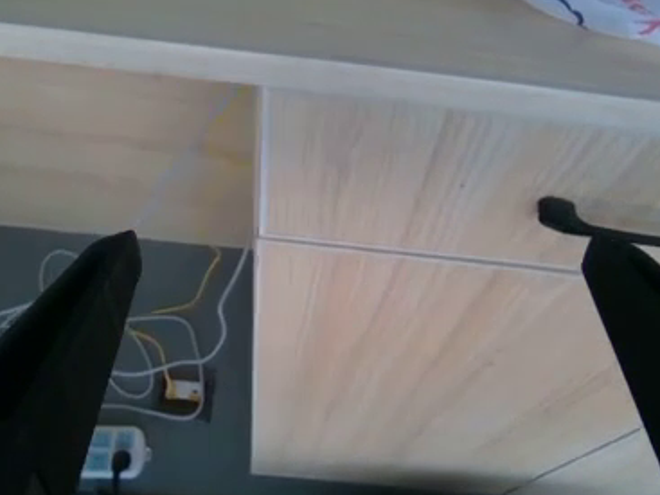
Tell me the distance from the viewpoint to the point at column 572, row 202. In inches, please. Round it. 14 in
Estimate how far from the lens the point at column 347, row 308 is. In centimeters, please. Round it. 47 cm
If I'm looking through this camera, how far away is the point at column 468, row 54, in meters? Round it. 0.28 m
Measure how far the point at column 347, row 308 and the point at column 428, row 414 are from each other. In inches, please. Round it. 11 in
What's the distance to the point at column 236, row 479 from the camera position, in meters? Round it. 1.00 m
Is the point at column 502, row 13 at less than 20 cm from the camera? no
